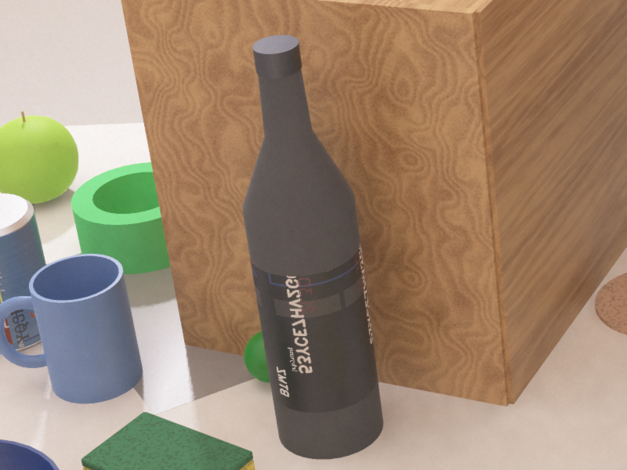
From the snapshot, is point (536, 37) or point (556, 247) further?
point (556, 247)

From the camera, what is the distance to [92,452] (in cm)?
130.2

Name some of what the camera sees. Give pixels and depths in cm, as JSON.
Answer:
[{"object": "mug", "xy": [80, 328], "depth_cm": 137.8}]

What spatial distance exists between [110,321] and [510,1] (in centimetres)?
38.6

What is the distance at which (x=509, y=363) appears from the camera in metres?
1.324

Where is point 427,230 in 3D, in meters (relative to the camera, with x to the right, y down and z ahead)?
(0.079, -0.003, 1.296)

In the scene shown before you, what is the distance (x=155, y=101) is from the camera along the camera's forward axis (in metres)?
1.358

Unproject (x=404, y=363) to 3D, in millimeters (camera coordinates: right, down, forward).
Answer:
(66, 94, 1366)

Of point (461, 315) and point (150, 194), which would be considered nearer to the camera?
point (461, 315)

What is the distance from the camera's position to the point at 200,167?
53.87 inches

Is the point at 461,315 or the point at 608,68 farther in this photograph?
the point at 608,68

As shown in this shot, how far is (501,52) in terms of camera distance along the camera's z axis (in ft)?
4.047

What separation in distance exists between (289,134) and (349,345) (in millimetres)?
158

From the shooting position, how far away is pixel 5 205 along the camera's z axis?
4.831ft

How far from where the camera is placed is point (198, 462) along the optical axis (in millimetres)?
1276

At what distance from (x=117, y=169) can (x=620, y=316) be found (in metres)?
0.481

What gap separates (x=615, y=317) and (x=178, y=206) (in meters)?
0.342

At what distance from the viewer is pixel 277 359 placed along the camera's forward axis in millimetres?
1284
